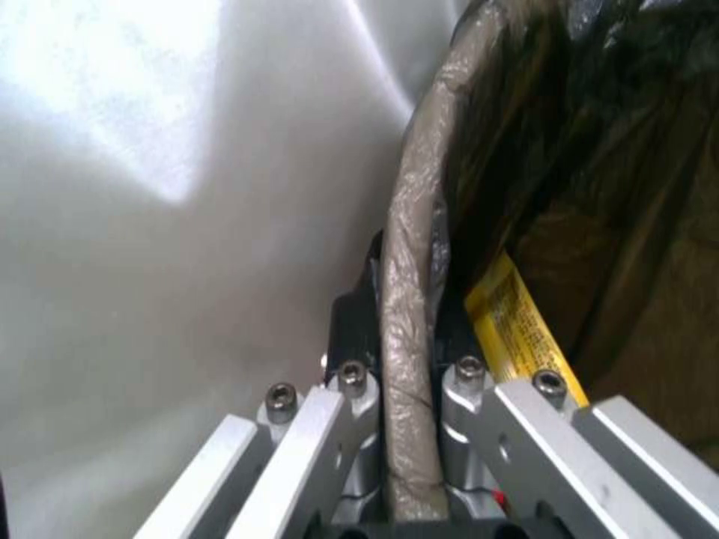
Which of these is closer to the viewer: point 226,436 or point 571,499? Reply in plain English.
Should be point 571,499.

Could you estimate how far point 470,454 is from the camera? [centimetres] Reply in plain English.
The camera is 9 centimeters from point 470,454.

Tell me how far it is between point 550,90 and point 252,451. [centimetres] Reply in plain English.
They're about 16 centimeters apart.

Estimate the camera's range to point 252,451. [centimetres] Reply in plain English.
I'd estimate 8 centimeters.

